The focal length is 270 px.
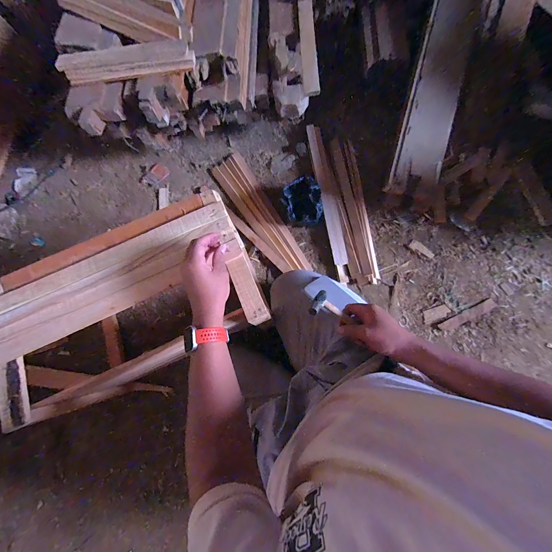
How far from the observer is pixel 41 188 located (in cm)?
95.9

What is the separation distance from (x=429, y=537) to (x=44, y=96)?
1.530 meters

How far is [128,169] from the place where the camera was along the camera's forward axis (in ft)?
3.158

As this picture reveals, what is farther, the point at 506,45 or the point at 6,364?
the point at 506,45

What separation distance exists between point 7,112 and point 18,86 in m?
0.106

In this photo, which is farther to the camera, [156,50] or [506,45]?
[506,45]

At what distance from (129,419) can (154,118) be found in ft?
2.690

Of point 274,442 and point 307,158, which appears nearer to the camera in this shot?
point 274,442

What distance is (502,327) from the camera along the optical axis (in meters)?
0.765

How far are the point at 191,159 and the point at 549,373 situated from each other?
50.19 inches

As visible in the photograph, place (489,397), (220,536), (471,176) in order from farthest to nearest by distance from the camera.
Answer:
(471,176) → (489,397) → (220,536)

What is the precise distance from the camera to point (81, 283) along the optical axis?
52.7cm

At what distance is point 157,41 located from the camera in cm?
59.4

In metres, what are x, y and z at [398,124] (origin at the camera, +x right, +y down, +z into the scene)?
(0.374, -0.461, 0.808)

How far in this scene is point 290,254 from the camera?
0.854 metres

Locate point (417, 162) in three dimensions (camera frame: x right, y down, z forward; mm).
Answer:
(403, -323, 758)

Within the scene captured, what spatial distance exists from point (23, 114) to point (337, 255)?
3.990ft

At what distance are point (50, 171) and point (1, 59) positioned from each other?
35.9 cm

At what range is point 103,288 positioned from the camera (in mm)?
522

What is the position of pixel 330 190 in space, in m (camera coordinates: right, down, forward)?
(0.177, -0.280, 0.869)

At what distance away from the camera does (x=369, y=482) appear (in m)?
0.241

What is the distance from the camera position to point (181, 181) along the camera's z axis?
3.113ft

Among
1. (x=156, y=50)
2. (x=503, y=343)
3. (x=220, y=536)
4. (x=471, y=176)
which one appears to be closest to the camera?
(x=220, y=536)
